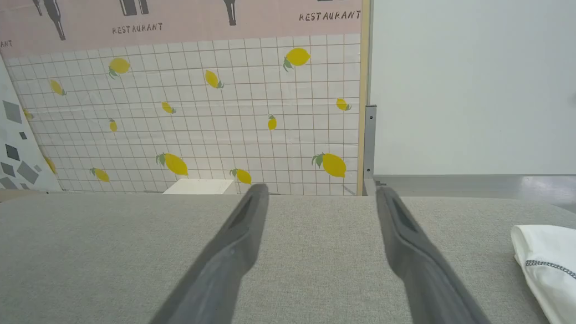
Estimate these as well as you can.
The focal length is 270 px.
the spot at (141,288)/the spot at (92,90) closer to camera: the spot at (141,288)
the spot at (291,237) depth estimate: 14 inches
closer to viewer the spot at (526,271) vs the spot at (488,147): the spot at (526,271)
